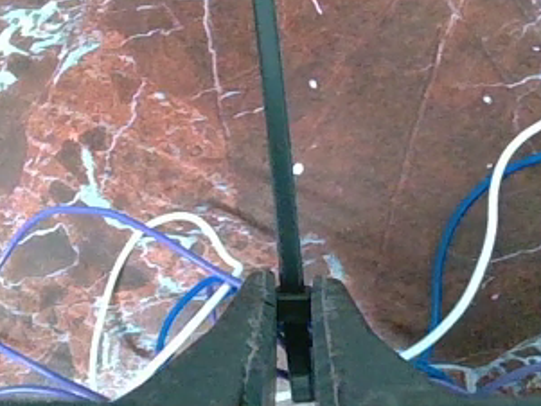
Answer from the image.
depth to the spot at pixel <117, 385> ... 21.0 centimetres.
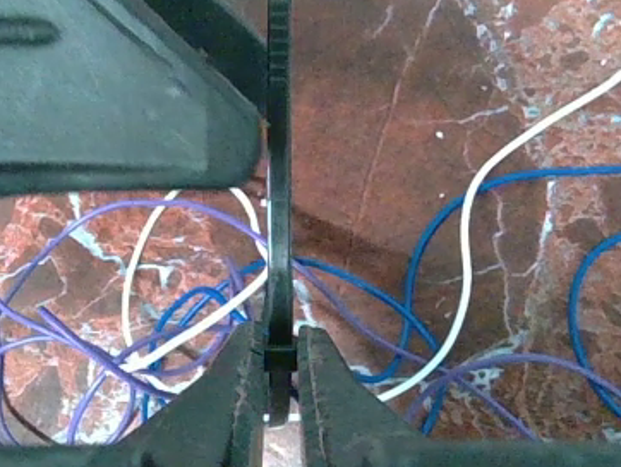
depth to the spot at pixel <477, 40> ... 19.6 centimetres.
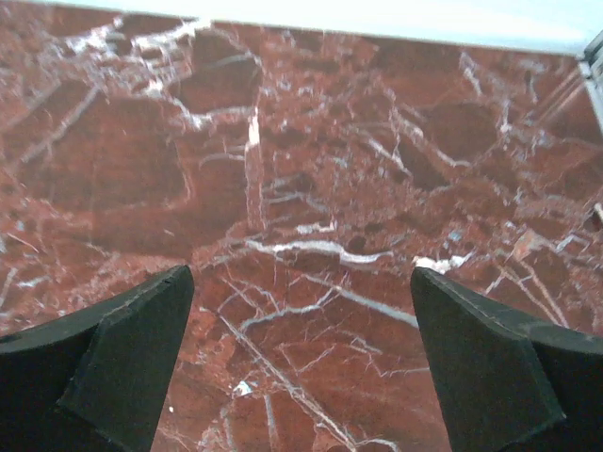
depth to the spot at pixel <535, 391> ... 7.1 centimetres.
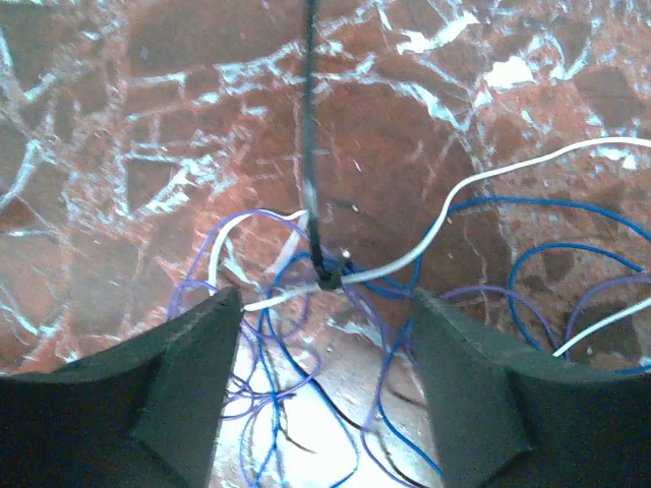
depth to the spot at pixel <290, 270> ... 21.8 centimetres.
